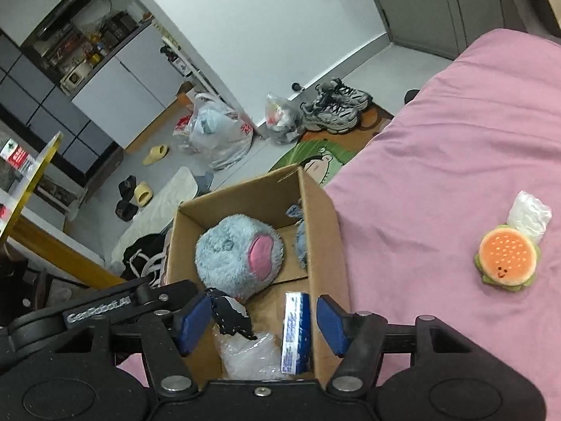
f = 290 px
Would you mind estimating how wide the bag at (218, 133) is? Use centimetres.
23.8 cm
What is the depth value of the burger plush at (506, 258)? Use centimetres.
17.4 cm
